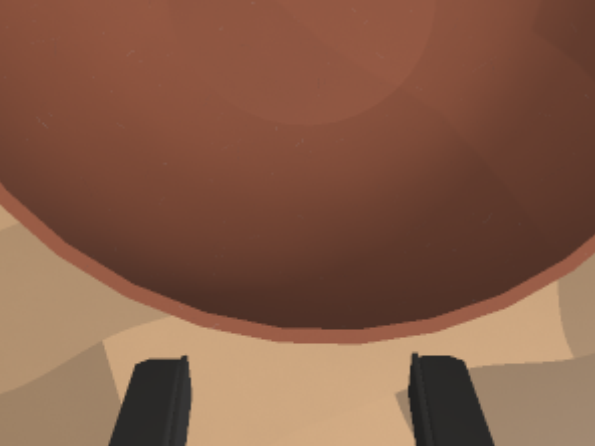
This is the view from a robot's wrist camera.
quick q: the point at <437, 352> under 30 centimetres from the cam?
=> Yes
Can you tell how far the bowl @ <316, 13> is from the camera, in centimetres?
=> 23.9 centimetres
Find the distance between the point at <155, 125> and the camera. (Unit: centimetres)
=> 22.6 centimetres
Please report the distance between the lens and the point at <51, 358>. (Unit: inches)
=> 9.1 inches
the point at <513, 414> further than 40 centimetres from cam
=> No
